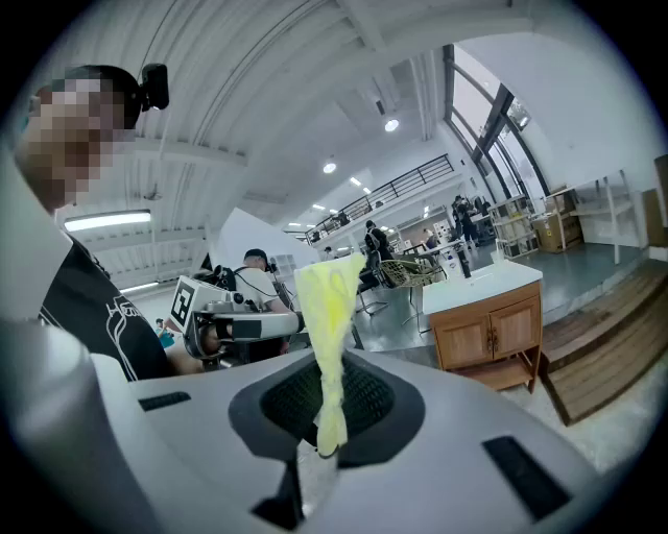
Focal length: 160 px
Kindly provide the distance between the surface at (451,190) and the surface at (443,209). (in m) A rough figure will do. Just about 0.82 m.
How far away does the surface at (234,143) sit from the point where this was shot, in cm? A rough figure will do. The depth is 135 cm.
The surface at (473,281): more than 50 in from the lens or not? no
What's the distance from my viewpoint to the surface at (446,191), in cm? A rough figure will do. I'd say 500 cm.
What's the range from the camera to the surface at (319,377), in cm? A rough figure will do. Somewhere near 9 cm.
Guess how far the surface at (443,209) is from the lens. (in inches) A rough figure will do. The surface at (443,209) sits about 206 in away.
